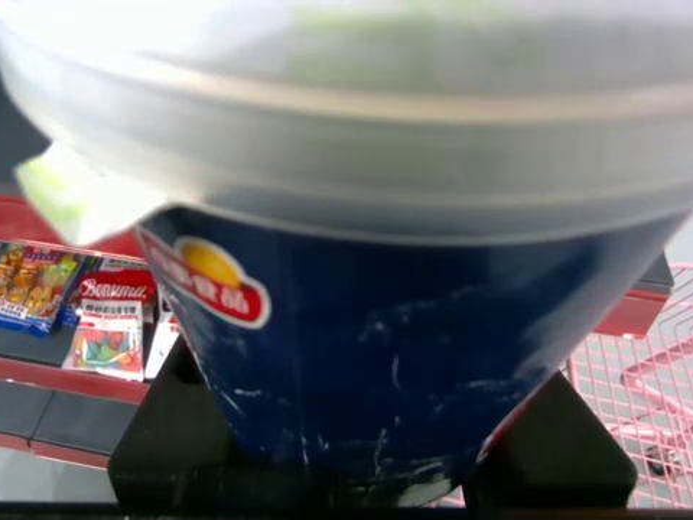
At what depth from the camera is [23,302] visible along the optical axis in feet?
2.334

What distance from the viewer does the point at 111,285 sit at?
2.387 ft

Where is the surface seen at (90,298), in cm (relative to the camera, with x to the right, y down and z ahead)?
(-40.7, 6.1, 71.8)

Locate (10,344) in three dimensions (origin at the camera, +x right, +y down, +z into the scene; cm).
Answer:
(-52.6, 13.3, 69.6)

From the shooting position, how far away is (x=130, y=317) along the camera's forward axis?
0.709 meters

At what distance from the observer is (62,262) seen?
0.755m

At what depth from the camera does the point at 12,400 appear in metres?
1.040

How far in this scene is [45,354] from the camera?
27.27 inches

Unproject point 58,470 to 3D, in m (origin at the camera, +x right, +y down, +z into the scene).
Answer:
(-0.652, 0.478, 1.015)

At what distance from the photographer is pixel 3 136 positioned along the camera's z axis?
39.1 cm

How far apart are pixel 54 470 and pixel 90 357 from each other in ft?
1.746

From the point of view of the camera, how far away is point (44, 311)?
2.325 ft

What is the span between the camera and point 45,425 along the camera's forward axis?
3.345ft
